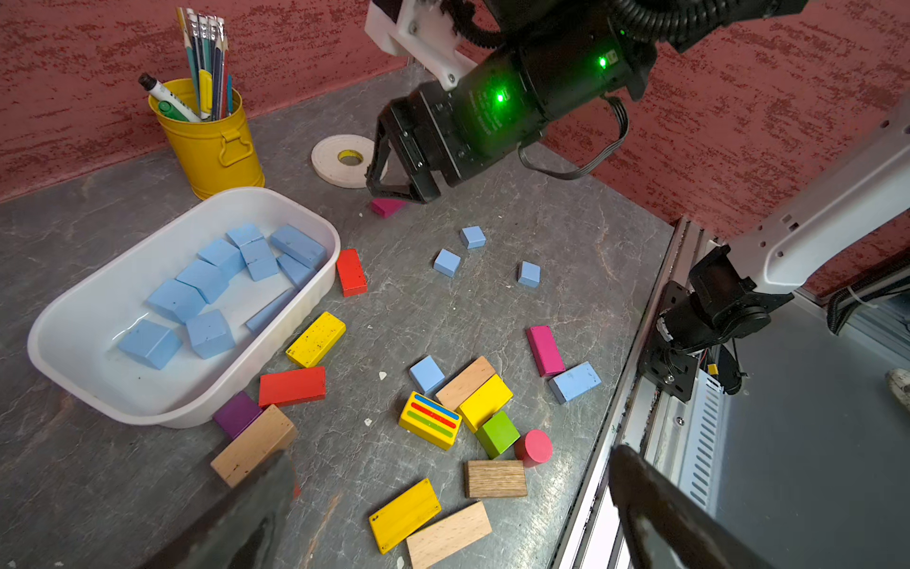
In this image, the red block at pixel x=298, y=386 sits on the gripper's left.
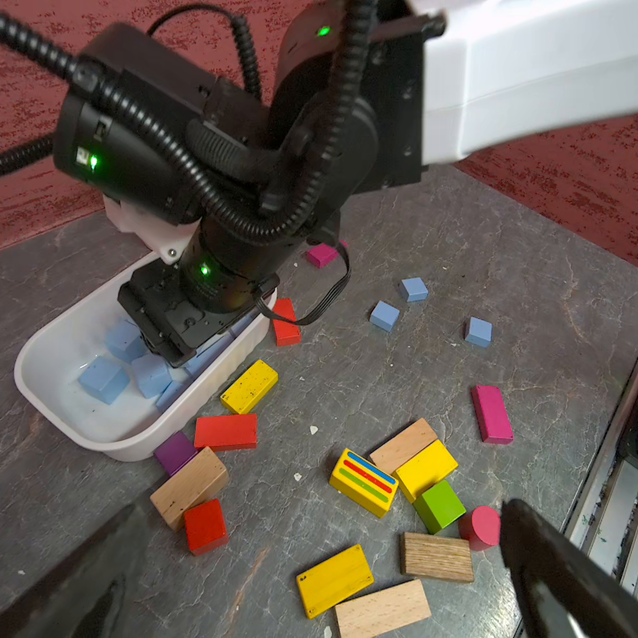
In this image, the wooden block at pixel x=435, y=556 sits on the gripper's right.
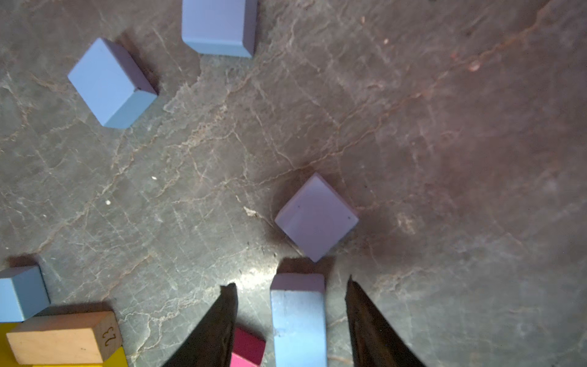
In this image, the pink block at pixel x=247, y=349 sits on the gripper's left.
